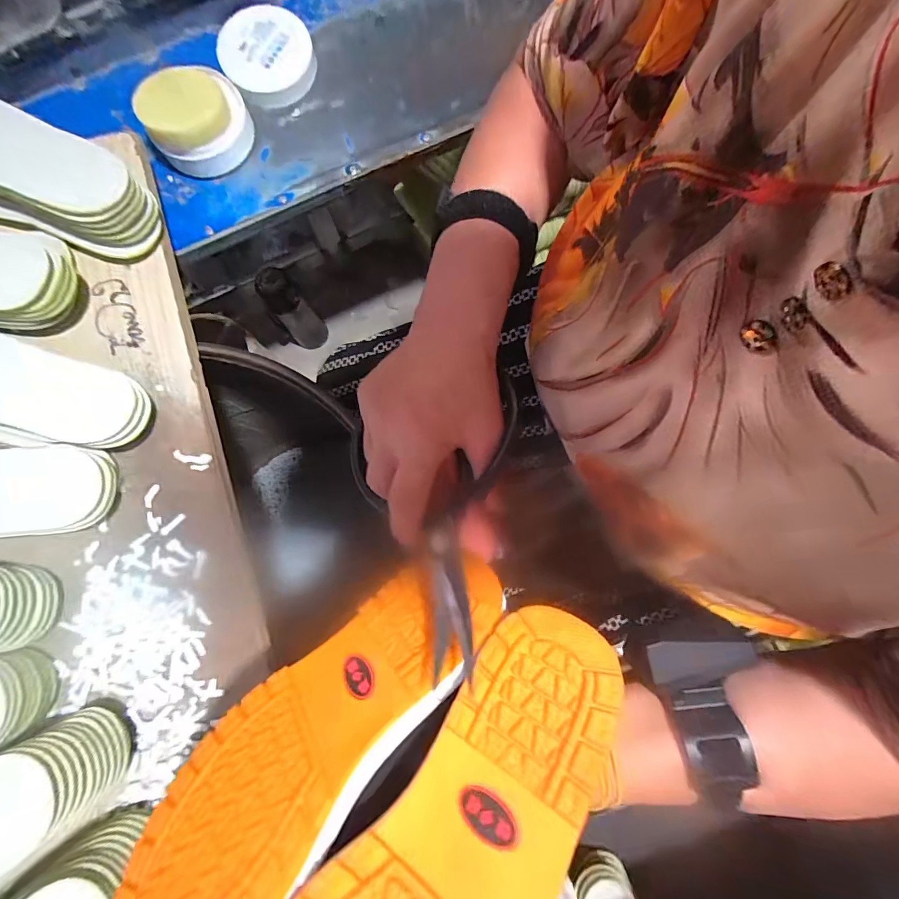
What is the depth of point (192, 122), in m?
0.406
